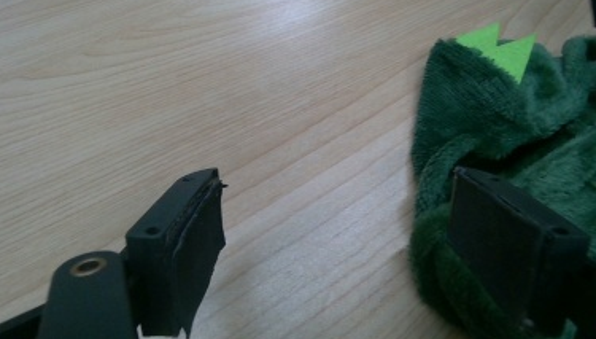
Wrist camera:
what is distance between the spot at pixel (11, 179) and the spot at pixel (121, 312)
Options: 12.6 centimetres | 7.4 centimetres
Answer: 12.6 centimetres
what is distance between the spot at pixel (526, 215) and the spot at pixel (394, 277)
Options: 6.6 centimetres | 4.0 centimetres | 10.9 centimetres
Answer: 6.6 centimetres
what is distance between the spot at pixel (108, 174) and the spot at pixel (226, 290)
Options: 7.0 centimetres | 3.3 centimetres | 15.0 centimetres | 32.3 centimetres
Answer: 7.0 centimetres
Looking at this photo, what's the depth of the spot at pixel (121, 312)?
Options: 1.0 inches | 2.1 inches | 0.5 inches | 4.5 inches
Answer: 2.1 inches
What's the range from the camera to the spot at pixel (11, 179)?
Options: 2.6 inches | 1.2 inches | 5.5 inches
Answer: 5.5 inches
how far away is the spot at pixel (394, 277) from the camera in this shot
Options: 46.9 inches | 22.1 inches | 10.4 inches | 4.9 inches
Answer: 4.9 inches
